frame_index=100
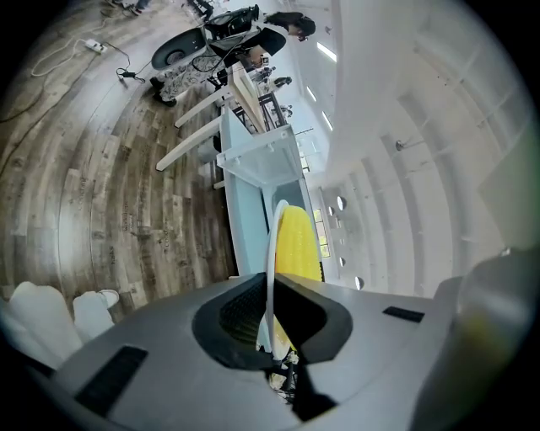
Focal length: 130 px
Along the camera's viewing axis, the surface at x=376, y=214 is 4.06 meters out.
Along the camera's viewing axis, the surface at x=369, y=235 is 4.57 meters out.
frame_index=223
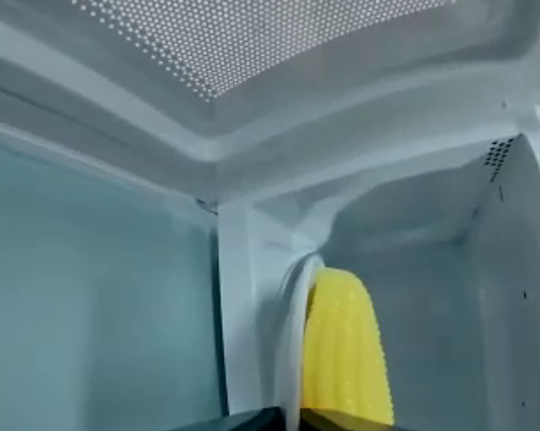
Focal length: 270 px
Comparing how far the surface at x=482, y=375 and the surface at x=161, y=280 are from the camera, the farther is the surface at x=482, y=375.
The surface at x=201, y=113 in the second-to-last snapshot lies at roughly 1.36 meters from the camera.
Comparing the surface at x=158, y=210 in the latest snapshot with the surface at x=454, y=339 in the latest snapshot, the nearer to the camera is the surface at x=158, y=210 in the latest snapshot.
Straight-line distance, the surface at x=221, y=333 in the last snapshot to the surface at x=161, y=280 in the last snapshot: 0.06 meters.
